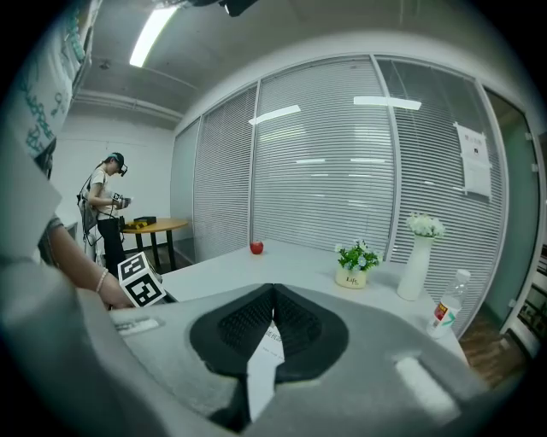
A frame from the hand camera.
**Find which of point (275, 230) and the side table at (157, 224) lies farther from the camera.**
The side table at (157, 224).

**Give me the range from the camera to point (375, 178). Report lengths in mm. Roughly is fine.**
Approx. 681 mm.

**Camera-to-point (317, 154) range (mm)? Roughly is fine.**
Approx. 856 mm.

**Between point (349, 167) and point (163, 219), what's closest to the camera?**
Point (349, 167).

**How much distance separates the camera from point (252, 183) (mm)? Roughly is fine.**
Approx. 1146 mm.

